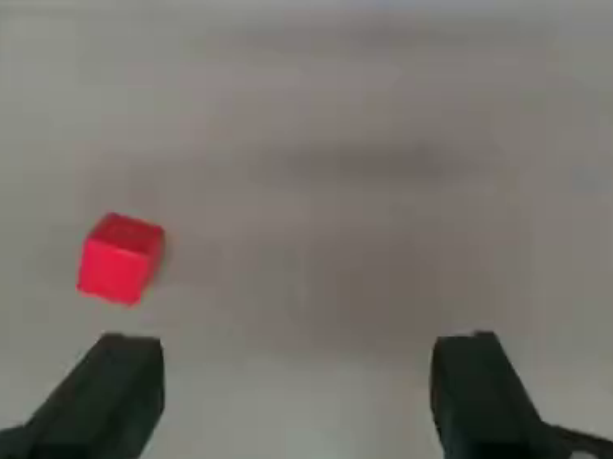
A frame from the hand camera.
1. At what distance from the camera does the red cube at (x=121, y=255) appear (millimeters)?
~480mm
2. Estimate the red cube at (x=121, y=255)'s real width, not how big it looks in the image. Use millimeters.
~57mm
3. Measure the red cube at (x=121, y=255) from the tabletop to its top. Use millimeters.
~52mm
